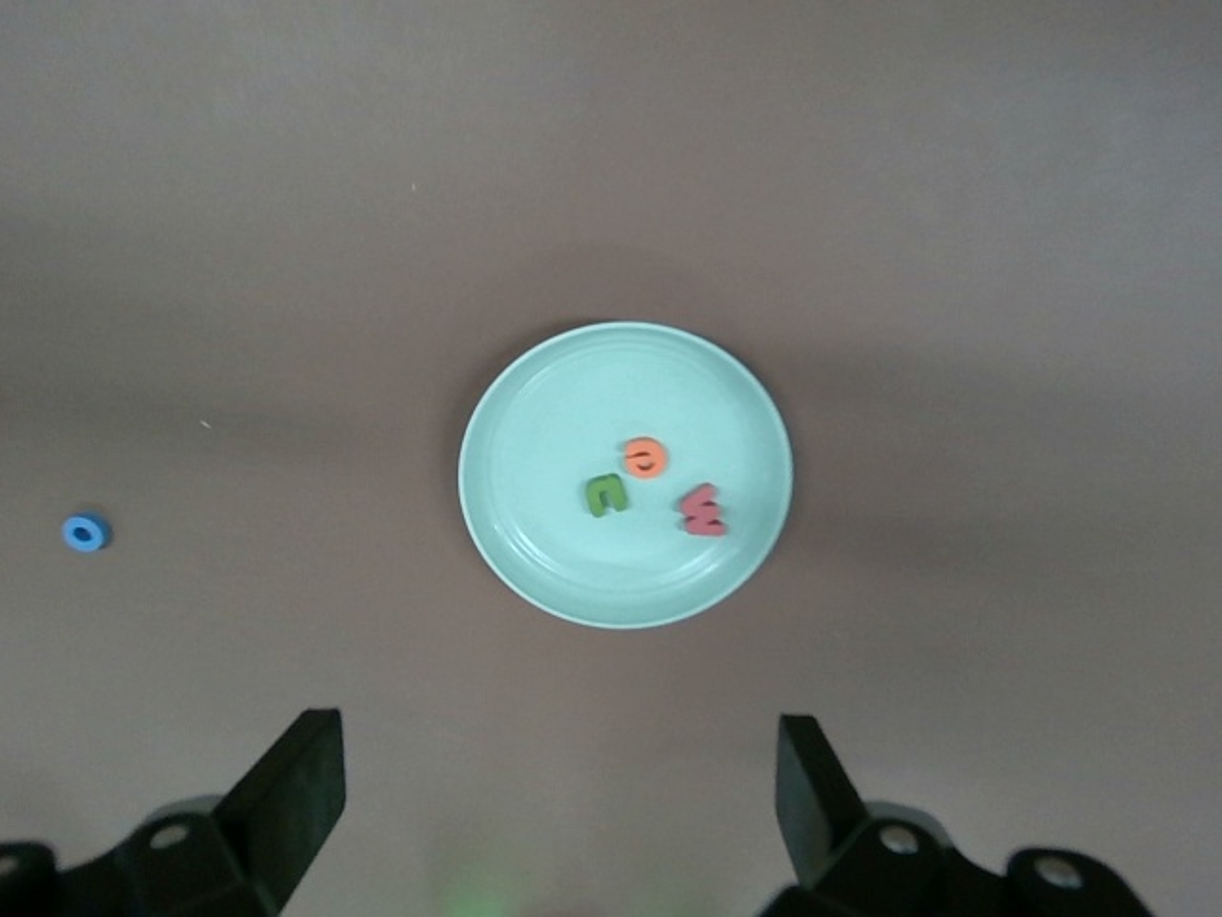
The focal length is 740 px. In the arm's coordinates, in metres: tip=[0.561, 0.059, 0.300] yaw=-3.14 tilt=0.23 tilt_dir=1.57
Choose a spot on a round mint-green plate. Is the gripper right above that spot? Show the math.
Round mint-green plate: pixel (554, 425)
Spot straight below the gripper: (592, 396)
Offset right in the picture ≈ -0.023 m
Offset up in the picture ≈ -0.017 m
Picture right, in the arm's axes = (cos(yaw), sin(yaw)) = (cos(-3.14), sin(-3.14)) = (-1.000, -0.002)
Picture up, in the arm's axes = (-sin(yaw), cos(yaw)) = (0.002, -1.000)
Move = offset right × picture right + offset up × picture up = -0.023 × (-1.000, -0.002) + (-0.017) × (0.002, -1.000) = (0.023, 0.017) m
Goal = tip + move = (0.561, 0.059) + (0.023, 0.017) = (0.584, 0.076) m
Length of the move = √(0.023² + 0.017²) = 0.029 m
Lined up (within 0.02 m)? 0.029 ≥ 0.02, so no
